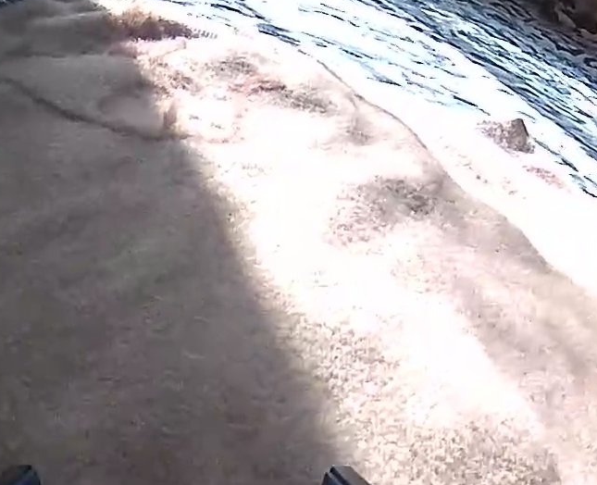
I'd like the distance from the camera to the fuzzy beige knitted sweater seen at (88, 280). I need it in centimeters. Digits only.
21.5
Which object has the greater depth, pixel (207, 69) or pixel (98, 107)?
pixel (207, 69)
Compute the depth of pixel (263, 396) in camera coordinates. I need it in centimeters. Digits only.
20.8
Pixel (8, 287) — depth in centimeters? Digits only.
19.8
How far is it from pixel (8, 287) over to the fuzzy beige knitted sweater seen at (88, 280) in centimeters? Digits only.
2.7
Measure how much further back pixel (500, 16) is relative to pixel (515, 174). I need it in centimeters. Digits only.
94.7
